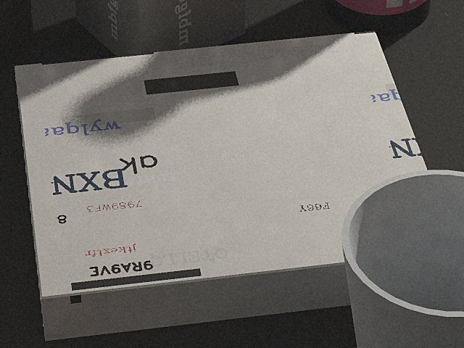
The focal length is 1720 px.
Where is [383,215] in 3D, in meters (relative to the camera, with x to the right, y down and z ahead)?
(0.067, 0.018, 0.753)

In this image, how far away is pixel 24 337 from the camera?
2.615 feet

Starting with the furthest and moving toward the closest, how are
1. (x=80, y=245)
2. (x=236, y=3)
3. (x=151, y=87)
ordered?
1. (x=236, y=3)
2. (x=151, y=87)
3. (x=80, y=245)

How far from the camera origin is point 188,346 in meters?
0.79

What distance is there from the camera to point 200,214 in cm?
81.7

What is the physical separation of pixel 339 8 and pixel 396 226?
24.2 cm

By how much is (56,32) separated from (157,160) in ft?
0.52

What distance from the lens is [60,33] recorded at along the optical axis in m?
0.97

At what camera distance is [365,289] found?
0.70m

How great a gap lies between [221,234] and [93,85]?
0.428ft

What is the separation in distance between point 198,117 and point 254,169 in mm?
49

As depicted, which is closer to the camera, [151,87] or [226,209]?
[226,209]

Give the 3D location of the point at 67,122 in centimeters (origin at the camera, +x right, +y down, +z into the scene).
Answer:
(-8.3, -2.6, 86.8)

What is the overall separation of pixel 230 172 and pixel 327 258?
7.4cm

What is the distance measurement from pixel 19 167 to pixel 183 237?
0.404ft

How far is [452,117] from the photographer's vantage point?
0.92 metres

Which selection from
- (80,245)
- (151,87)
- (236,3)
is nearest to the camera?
(80,245)

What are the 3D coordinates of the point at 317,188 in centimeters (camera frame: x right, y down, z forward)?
(4.1, 0.7, 83.1)

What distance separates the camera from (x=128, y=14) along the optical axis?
36.28 inches

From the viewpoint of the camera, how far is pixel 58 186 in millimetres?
832

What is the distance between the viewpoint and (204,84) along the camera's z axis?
0.89 m
